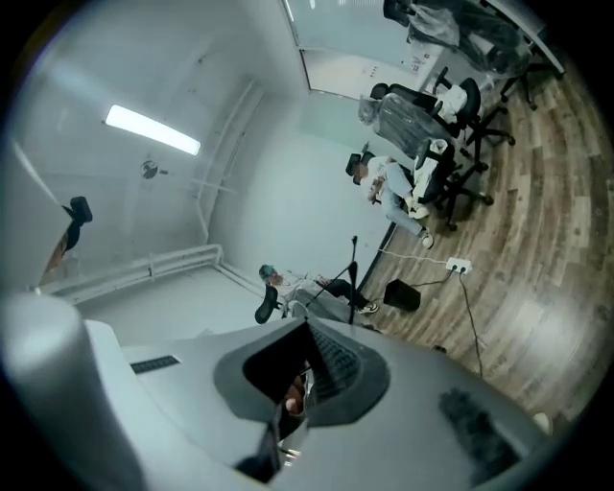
Please determine how far apart the spot at 351,213 and the spot at 177,263 are. Measure in m. Number only.

2.90

Please determine how far apart the spot at 418,228 and the spot at 342,134 are. Measure in m. Number only.

2.05

Please determine how far apart the spot at 252,237 and the spot at 348,145 are. Measure in m. Number only.

2.45

Pick the farther one: the spot at 351,213 or the spot at 418,228.

spot at 351,213

From where this photo was taken, how far away is the spot at 342,134, in m? Number only.

2.15

From the camera's viewpoint, is the spot at 177,263 closer in than the spot at 273,126? (yes/no)

yes

does the spot at 348,145 sit further than 4 m away from the lens
(yes/no)

no

What depth would a depth sensor at the camera report for the spot at 252,237, in m? Number only.

2.71

